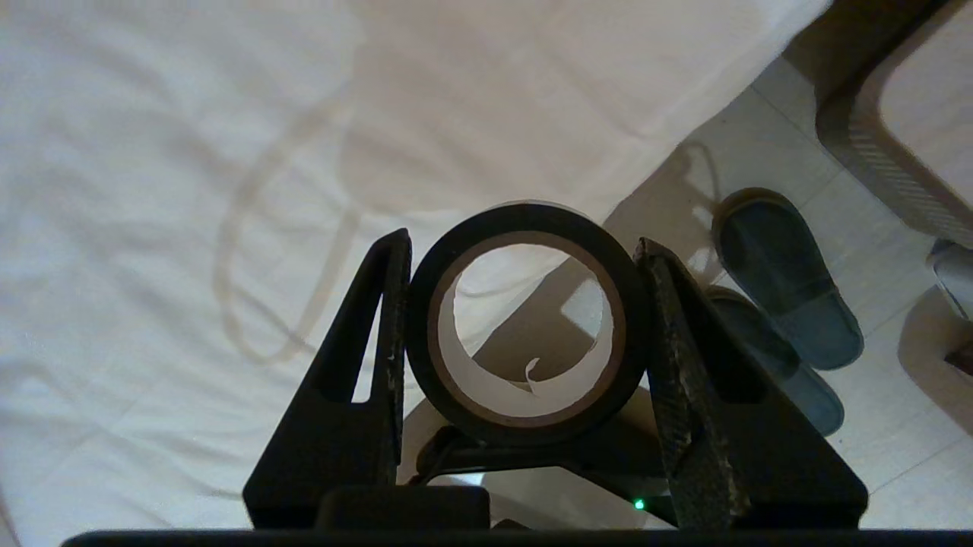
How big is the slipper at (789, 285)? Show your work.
Real span ~ 25.8 cm
Edges: (733, 195), (841, 367)
Apparent span = sqrt((841 - 733)**2 + (367 - 195)**2) = 203 px
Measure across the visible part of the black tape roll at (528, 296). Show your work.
Real span ~ 4.5 cm
Edges: (528, 203), (528, 444)
Apparent span = 444 - 203 = 241 px
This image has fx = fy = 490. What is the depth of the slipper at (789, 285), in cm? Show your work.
Distance from the camera = focal length * real span / apparent span = 490 * 25.8 / 203 = 62.3 cm
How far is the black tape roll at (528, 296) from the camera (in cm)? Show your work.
Distance from the camera = focal length * real span / apparent span = 490 * 4.5 / 241 = 9.1 cm
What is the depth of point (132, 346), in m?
0.219
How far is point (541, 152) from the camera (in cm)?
16.6
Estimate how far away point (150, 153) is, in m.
0.189
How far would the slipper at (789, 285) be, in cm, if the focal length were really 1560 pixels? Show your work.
Distance from the camera = focal length * real span / apparent span = 1560 * 25.8 / 203 = 198.3 cm
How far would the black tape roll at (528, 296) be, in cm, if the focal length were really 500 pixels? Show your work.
Distance from the camera = focal length * real span / apparent span = 500 * 4.5 / 241 = 9.3 cm
